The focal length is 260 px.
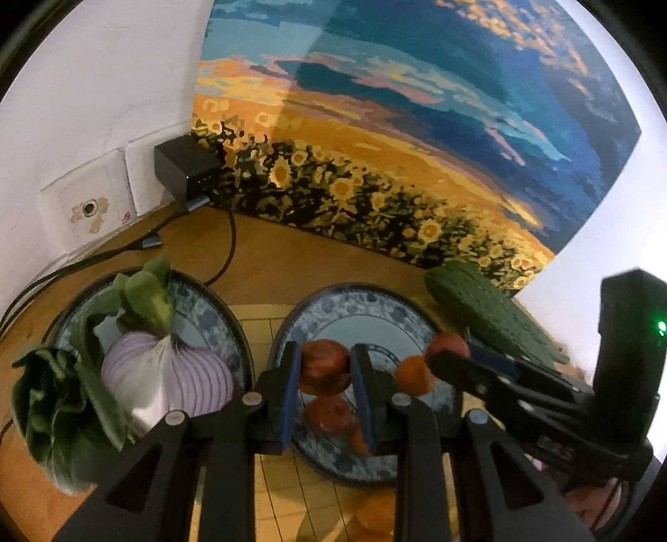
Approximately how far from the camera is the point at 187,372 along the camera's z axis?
120 mm

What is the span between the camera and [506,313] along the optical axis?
23.6 centimetres

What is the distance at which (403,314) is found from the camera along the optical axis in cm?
24.1

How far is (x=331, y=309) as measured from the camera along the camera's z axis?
0.221m

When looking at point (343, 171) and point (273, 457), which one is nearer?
point (273, 457)

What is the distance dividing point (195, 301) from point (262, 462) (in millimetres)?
132

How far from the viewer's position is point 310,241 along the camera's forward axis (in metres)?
0.284

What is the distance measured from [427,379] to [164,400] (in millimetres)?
183

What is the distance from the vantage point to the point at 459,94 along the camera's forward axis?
0.491ft

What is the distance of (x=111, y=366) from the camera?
0.340ft

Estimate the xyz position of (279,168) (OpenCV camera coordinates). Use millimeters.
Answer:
(-43, -115, 231)

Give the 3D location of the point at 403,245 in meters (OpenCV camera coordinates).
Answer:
(0.097, -0.047, 0.291)

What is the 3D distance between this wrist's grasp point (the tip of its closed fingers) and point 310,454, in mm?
80

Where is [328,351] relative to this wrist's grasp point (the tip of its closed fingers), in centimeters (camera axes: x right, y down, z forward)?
(0.3, -0.1, -0.6)

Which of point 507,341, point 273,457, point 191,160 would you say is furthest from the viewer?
point 507,341

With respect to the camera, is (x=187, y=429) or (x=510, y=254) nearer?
(x=187, y=429)

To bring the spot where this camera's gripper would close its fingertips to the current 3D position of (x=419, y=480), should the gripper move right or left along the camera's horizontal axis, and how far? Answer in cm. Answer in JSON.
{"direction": "right", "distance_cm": 2.4}

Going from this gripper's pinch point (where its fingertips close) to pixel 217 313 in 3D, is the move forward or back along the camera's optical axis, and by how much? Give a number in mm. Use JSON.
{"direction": "forward", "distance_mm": 52}

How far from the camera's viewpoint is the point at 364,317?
23.2 cm

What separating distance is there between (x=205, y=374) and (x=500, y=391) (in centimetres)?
15.7

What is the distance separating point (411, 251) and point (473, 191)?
0.107 m

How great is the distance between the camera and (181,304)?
182mm

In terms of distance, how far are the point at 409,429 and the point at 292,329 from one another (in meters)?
0.139

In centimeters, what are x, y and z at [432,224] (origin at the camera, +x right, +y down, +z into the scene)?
(12.5, -6.7, 26.3)

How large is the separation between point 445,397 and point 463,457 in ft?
0.552

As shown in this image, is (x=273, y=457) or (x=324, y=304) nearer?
(x=273, y=457)

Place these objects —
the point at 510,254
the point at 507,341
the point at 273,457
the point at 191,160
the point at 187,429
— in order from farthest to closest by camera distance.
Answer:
the point at 510,254 → the point at 507,341 → the point at 191,160 → the point at 273,457 → the point at 187,429
